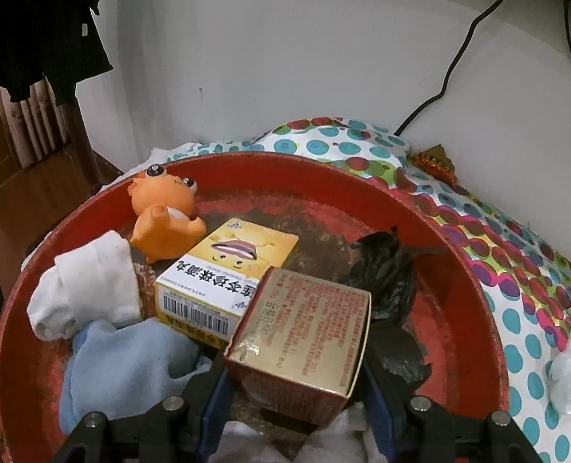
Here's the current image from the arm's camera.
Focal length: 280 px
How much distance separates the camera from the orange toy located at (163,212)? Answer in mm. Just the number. 165
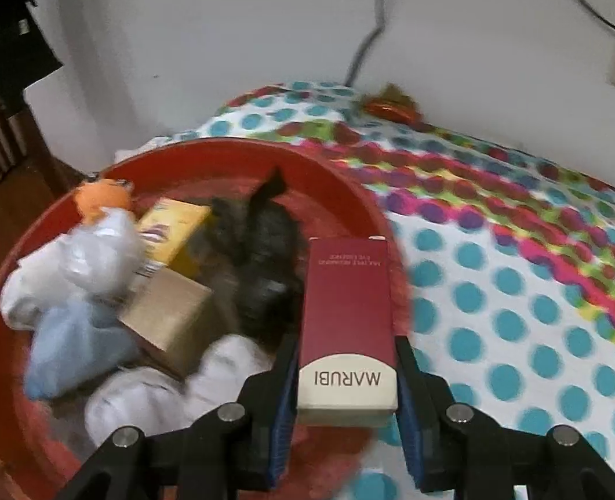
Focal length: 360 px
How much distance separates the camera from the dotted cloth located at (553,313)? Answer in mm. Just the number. 200
